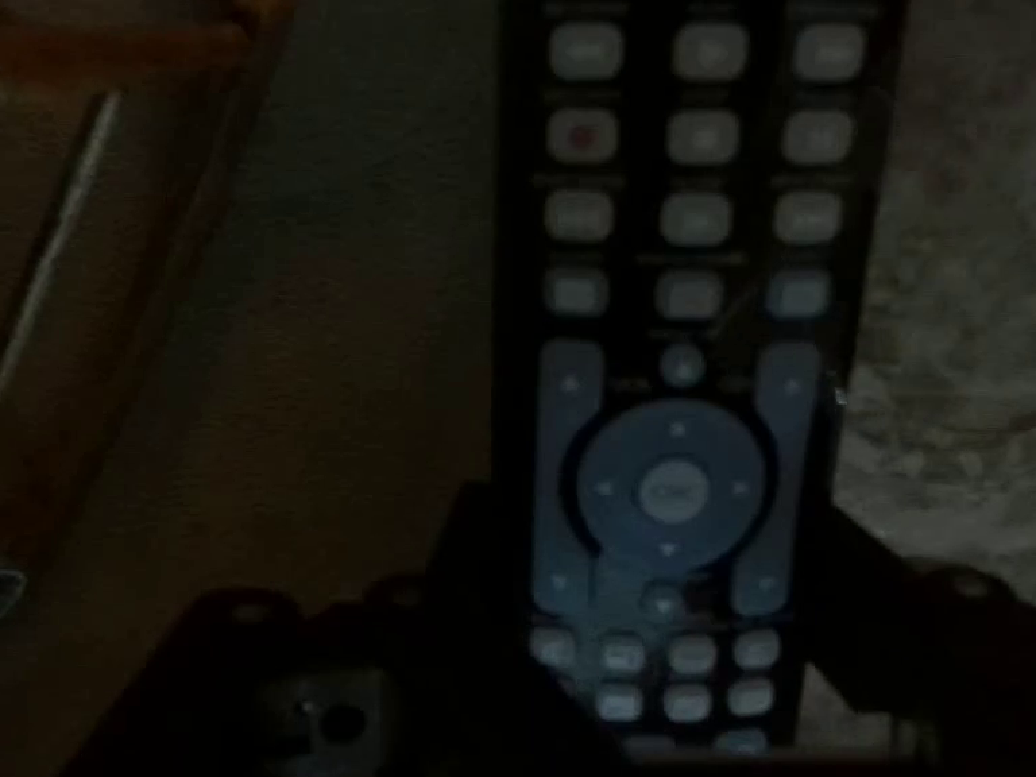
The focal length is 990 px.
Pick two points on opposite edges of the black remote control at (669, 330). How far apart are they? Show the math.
Physical span ≈ 4.7 cm
Opposite edges: (496, 327), (853, 335)
Span in the image = √((853 - 496)² + (335 - 327)²) = 357 px
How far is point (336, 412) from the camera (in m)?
0.791
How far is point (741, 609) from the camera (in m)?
0.143
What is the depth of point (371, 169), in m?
0.734
